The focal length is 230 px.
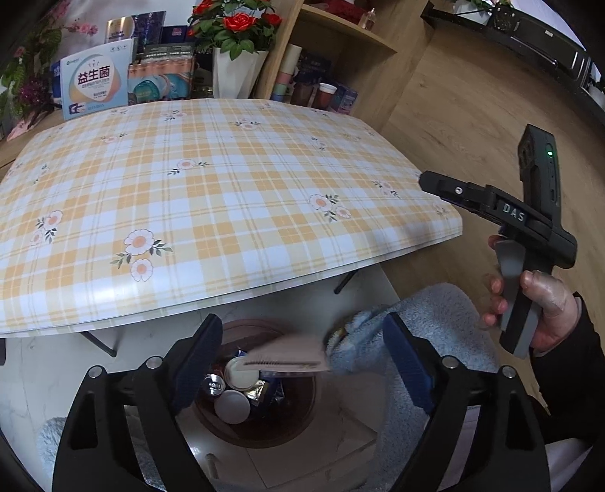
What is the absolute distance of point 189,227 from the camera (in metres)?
0.260

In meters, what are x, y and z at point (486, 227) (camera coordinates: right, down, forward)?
(0.604, -0.079, 0.578)

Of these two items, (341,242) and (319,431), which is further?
(319,431)

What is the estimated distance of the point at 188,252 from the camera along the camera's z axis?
0.239 meters

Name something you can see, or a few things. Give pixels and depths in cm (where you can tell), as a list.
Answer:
- yellow plaid flowered cloth (226, 189): 31.9 cm
- round brown trash bin (260, 435): 35.5 cm
- white printed card (287, 358)

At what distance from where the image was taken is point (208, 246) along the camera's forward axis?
25.3 centimetres

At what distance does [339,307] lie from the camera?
0.843 meters

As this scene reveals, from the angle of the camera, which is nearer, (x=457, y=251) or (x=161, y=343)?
(x=161, y=343)

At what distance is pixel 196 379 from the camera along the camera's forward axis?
0.249 ft

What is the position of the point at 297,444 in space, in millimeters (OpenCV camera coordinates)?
(-12, 576, 518)

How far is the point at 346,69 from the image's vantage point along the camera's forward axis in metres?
0.803

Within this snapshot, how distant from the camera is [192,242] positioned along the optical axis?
0.248m

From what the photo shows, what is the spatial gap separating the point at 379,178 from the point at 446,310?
32.5 centimetres

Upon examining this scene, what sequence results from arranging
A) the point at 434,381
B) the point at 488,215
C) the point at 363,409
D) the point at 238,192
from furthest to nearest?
1. the point at 363,409
2. the point at 238,192
3. the point at 488,215
4. the point at 434,381

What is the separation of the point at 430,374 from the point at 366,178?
0.467 m

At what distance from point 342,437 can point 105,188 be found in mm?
875

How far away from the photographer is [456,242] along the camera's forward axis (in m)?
0.692

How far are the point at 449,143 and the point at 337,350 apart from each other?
77.8cm
